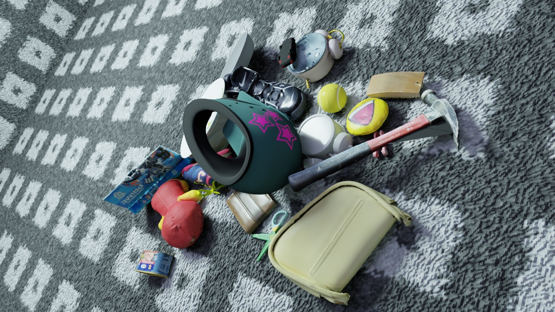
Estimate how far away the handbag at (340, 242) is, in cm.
73.3
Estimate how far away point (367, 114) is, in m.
0.800
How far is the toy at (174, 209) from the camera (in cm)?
103.7
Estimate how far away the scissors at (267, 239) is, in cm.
86.5
